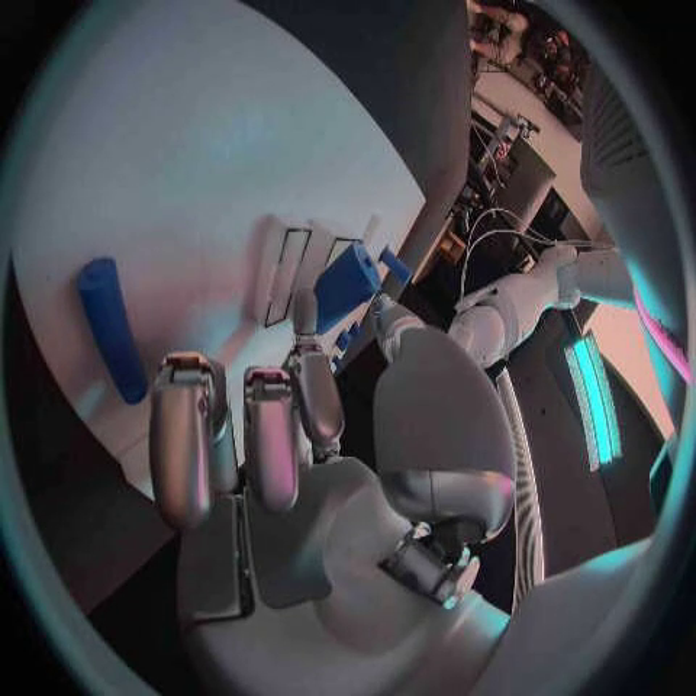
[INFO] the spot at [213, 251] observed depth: 7.2 centimetres.
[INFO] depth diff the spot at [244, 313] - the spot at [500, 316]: -16.6 centimetres.
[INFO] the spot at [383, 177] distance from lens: 13.9 centimetres.
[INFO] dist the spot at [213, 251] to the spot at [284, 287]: 5.0 centimetres.
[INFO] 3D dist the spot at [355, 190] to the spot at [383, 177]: 3.7 centimetres.
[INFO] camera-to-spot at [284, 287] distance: 11.7 centimetres.
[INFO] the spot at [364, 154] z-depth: 10.7 centimetres.
